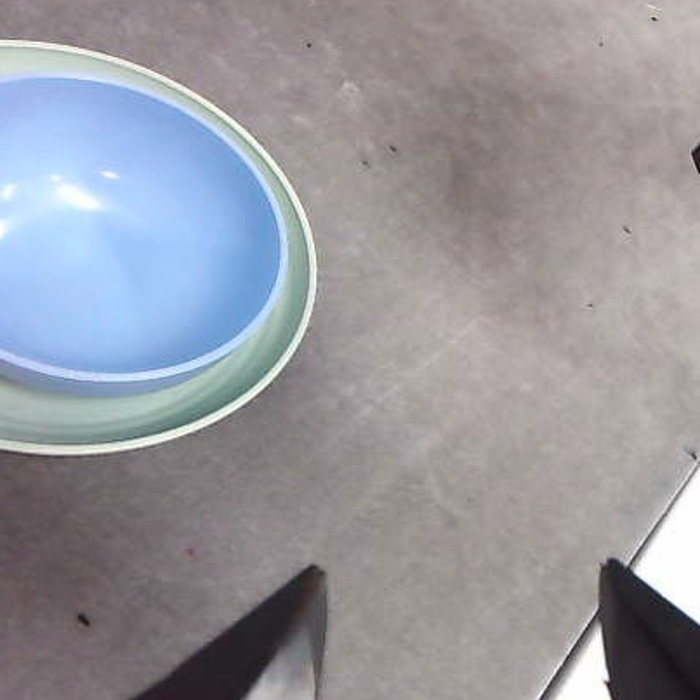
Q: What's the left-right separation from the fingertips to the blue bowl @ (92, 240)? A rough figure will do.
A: left: 16 cm
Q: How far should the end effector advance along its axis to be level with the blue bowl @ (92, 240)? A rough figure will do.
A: 24 cm
